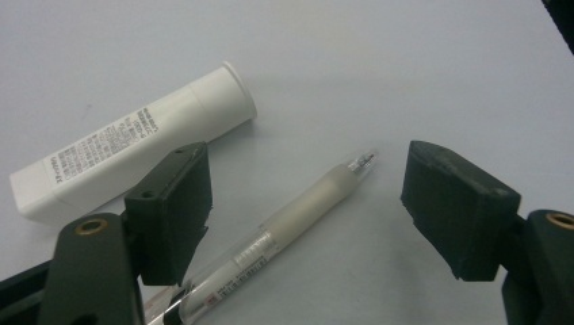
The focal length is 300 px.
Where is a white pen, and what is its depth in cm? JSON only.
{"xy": [237, 264], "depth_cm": 9.8}
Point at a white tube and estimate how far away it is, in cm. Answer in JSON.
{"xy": [71, 182], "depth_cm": 10.0}
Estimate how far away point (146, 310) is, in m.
0.096
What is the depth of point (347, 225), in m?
0.111
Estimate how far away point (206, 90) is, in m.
0.112
